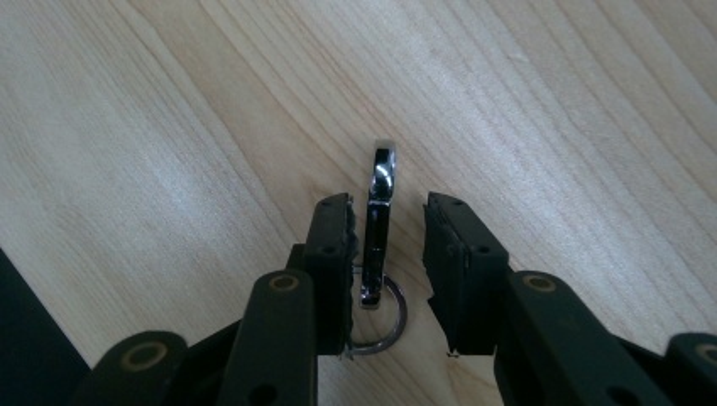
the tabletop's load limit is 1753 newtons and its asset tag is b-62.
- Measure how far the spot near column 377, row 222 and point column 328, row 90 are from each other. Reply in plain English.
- ~4.7 centimeters
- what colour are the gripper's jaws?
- black or very dark grey
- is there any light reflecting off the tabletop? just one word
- yes
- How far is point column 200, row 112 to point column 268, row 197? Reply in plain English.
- roughly 3.6 centimeters
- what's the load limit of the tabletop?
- the tabletop's load limit is 1753 newtons.
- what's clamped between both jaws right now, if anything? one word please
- nothing
